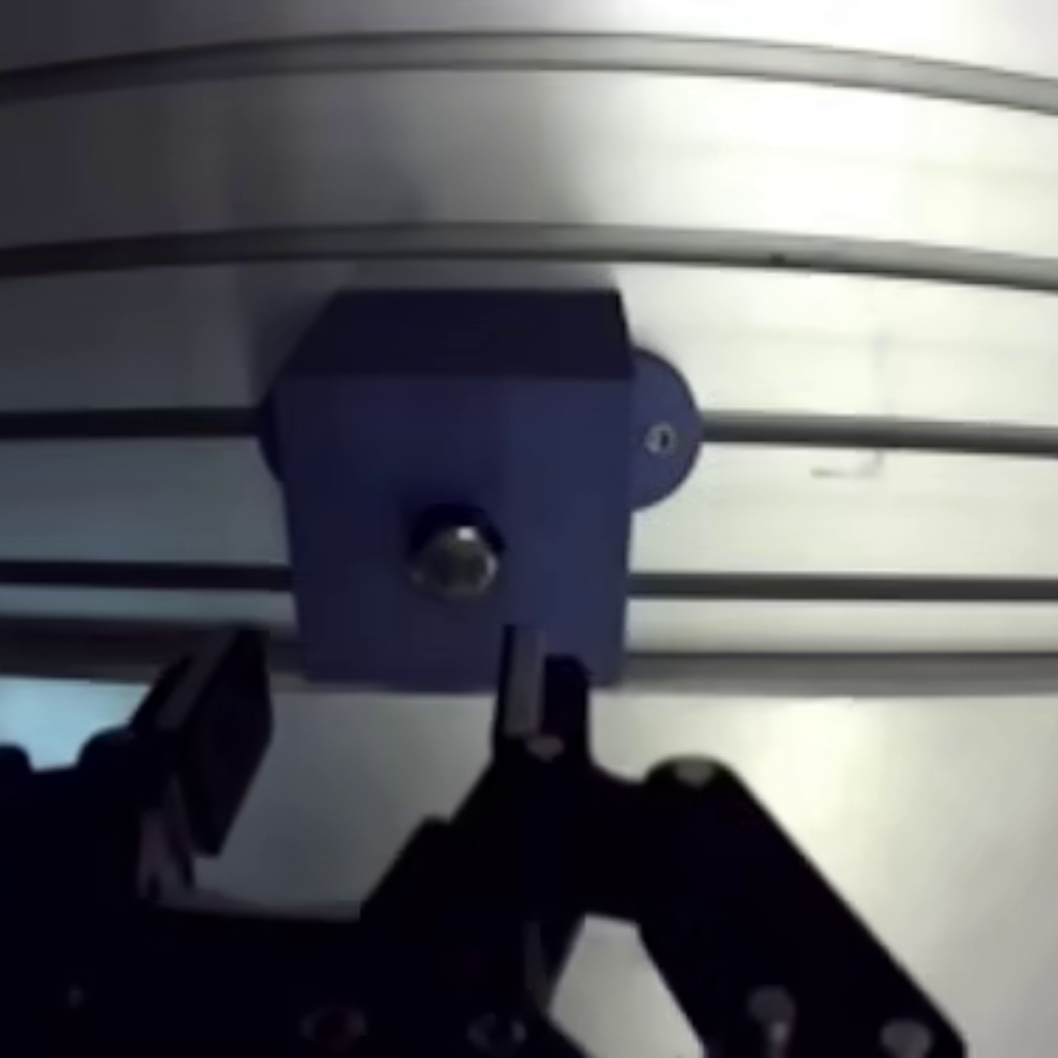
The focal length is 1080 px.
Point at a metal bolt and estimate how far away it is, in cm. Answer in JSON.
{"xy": [457, 555], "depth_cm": 22.4}
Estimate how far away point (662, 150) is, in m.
0.255
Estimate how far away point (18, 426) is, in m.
0.290
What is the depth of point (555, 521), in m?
0.225
